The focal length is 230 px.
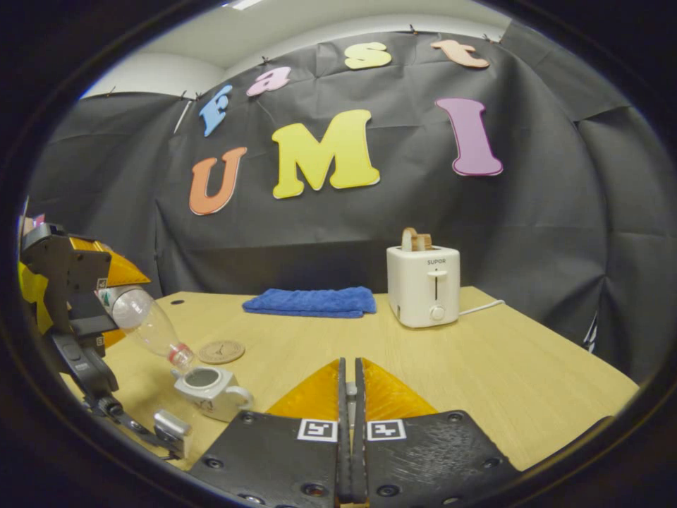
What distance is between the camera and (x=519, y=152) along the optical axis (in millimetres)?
482

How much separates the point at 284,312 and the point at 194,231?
688 millimetres

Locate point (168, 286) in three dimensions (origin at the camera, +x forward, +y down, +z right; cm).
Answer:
(102.4, 17.5, -94.9)

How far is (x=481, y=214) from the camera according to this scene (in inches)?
22.72

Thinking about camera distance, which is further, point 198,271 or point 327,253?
point 198,271

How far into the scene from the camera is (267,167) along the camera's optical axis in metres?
0.802

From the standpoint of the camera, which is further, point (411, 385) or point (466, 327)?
point (466, 327)

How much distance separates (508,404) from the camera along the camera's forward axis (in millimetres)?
150

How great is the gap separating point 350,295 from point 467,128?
2.236 feet

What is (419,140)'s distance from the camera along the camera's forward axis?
1.962 ft

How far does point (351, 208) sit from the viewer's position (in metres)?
0.702

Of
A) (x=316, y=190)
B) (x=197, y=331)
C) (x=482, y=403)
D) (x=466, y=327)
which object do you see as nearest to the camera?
(x=482, y=403)

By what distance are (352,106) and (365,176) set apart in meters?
0.323

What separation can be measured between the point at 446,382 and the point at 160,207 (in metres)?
1.443

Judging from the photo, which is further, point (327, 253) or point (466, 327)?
point (327, 253)

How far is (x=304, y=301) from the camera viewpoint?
25.39 inches

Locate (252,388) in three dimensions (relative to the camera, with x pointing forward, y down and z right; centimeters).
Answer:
(24.9, 20.2, -12.1)

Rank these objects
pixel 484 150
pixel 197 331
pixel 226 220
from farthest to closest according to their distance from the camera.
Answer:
1. pixel 226 220
2. pixel 484 150
3. pixel 197 331

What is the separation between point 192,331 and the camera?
0.460 m

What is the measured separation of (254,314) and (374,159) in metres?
0.623

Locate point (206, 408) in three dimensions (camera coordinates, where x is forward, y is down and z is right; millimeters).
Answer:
(151, 167, -136)

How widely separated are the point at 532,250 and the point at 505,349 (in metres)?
0.447

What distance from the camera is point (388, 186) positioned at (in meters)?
0.653
